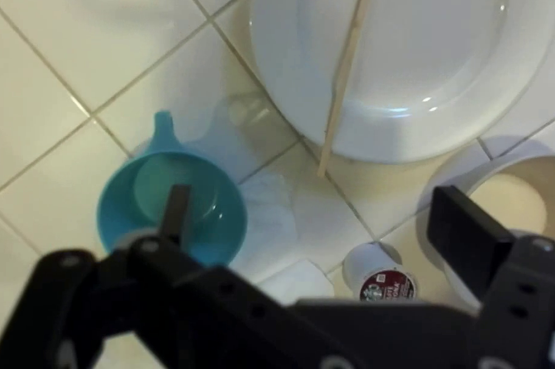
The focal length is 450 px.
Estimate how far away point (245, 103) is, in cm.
33.4
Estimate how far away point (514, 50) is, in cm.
31.8
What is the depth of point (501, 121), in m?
0.349
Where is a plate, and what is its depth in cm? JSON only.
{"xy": [446, 23], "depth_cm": 31.7}
